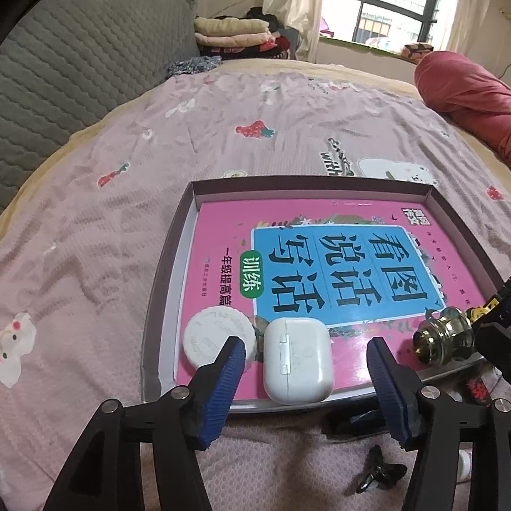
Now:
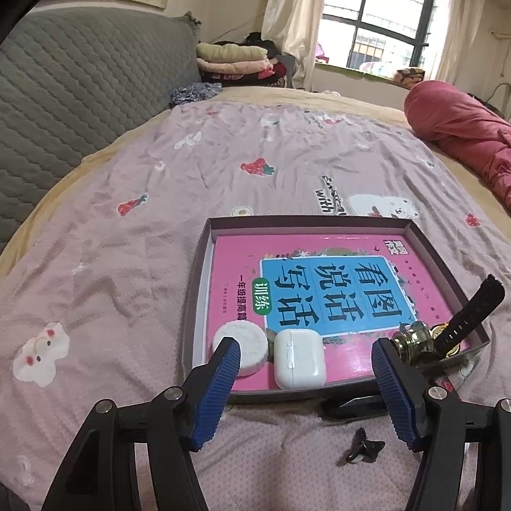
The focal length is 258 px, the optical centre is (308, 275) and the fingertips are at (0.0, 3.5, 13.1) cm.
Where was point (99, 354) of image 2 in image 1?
[62, 348]
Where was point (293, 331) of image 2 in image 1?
[289, 320]
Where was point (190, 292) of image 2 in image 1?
[161, 270]
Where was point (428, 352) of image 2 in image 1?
[466, 347]
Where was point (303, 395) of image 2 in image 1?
[302, 407]
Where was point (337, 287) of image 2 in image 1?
[347, 263]
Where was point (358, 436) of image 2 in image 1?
[373, 457]
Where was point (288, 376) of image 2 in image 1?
[282, 383]
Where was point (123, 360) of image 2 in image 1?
[85, 357]
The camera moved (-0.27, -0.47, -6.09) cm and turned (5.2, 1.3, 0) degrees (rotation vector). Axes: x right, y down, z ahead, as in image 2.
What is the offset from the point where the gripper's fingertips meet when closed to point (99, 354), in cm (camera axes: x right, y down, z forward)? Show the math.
Match in image 1: (62, 348)
Lens distortion: too large to triangulate
Estimated depth ≈ 18.2 cm
Right of the camera ≈ -20.5 cm
Down from the camera ≈ 7.8 cm
From the fingertips = (right, down, depth) - fingertips = (-20.5, 7.8, 18.2) - (0.0, 3.5, 13.1) = (-20.5, 4.3, 5.1) cm
Between the fingers? no
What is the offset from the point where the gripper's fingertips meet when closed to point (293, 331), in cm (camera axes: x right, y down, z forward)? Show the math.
Match in image 1: (289, 320)
Lens distortion: small
Corrected for the turn = (289, 320) rotated by (-5.2, -1.3, 0) degrees = (283, 345)
Disparity in y = 345 - 331 = 14 px
Pixels from centre = 345 - 275 = 70 px
Depth = (focal length * move down - pixels from centre * move ahead) / disparity = (258 * (-0.47) - 70 * (-6.09)) / 14 = (-121.26 - (-426.3)) / 14 = 305.04 / 14 = 21.8 cm
Right of the camera = (x - centre x) * depth / focal length = (293 - 308) * 21.8 / 258 = -1.3 cm
Down from the camera = (y - centre y) * depth / focal length = (331 - 275) * 21.8 / 258 = 4.7 cm
From the fingertips = (right, down, depth) - fingertips = (-1.3, 4.7, 21.8) - (0.0, 3.5, 13.1) = (-1.3, 1.2, 8.7) cm
Between the fingers? no
